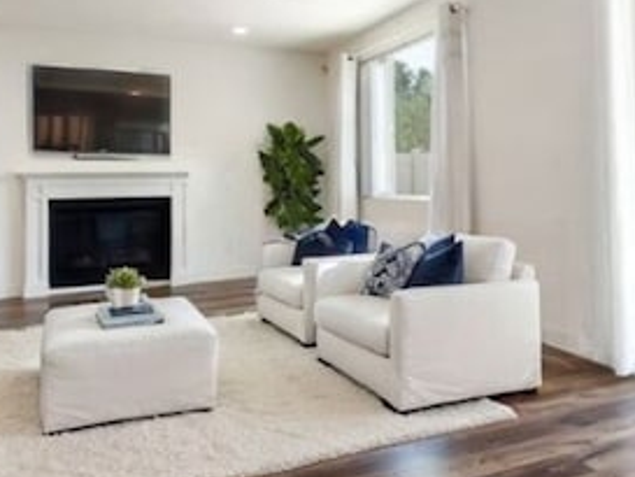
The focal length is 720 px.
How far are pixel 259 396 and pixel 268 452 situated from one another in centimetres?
77

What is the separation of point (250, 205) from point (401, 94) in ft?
7.80

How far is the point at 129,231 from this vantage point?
8.24 meters

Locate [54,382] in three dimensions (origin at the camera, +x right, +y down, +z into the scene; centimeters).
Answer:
(-109, 61, 354)

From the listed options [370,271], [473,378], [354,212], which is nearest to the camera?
[473,378]

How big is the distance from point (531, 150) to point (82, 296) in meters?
4.86

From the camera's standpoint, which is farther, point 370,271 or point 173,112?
point 173,112

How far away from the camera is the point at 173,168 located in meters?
8.25

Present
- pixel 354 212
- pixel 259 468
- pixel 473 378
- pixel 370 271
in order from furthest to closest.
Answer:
pixel 354 212, pixel 370 271, pixel 473 378, pixel 259 468

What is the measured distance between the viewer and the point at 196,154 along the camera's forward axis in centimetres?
837

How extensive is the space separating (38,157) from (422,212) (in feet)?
12.9

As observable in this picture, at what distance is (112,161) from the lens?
8.13 m

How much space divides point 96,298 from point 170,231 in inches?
42.3

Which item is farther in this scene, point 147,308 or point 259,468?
point 147,308

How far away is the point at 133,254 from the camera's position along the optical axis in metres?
8.28

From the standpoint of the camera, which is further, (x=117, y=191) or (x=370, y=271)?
(x=117, y=191)

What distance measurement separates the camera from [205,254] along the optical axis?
27.8 ft

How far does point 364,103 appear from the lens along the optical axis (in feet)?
25.7

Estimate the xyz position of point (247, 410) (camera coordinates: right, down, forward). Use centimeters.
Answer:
(-30, 81, 368)

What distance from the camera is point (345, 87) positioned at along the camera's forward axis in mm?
7794

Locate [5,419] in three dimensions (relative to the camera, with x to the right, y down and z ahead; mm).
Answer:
(-1374, 817, 3823)

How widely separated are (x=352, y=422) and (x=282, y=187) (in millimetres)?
5286

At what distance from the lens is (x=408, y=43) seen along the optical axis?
667 centimetres
